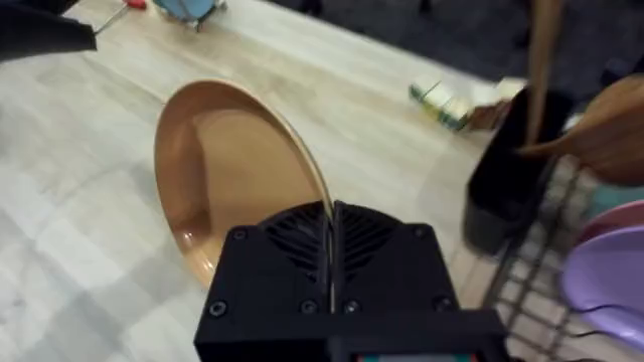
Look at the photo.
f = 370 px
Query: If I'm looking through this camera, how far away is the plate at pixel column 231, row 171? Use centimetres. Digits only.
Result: 23.4
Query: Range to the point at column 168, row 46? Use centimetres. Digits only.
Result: 68.9
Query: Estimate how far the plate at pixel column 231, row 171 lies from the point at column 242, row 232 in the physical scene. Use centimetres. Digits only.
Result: 8.1
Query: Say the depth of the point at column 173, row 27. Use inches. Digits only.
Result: 28.1
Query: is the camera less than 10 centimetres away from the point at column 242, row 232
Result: No
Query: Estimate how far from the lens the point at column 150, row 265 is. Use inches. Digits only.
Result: 18.9
